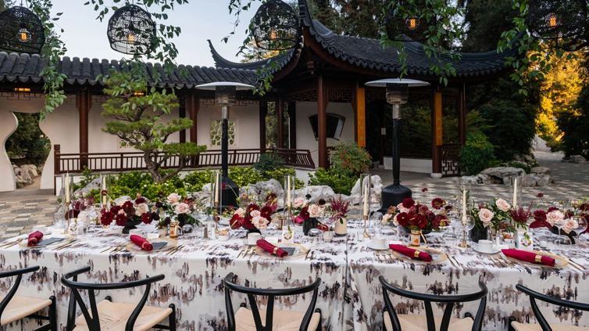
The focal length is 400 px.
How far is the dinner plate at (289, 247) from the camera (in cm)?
215.6
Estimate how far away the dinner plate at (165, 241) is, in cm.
226.2
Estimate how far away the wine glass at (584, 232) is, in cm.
217.6
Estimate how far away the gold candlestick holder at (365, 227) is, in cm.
245.1
